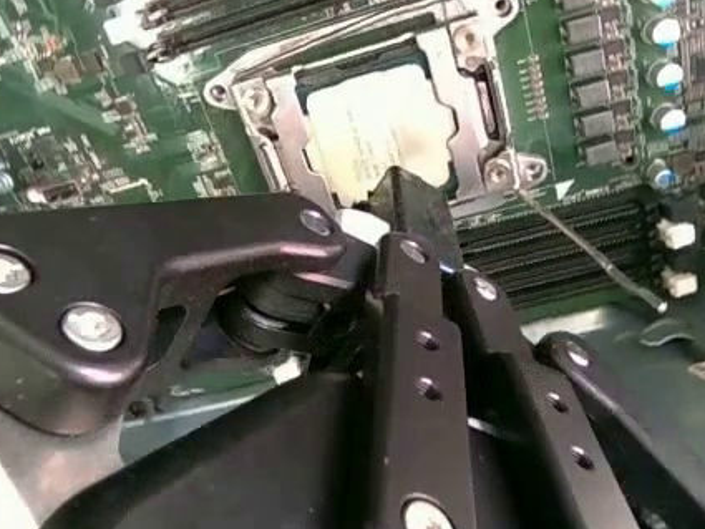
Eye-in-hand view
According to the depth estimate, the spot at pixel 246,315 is four inches from the camera.
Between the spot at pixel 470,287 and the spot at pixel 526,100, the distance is four inches.
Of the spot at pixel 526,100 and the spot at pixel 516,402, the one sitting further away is the spot at pixel 526,100.
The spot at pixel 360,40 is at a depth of eight inches.
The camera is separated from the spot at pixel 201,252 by four inches.
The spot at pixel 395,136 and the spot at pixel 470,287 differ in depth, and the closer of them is the spot at pixel 470,287.
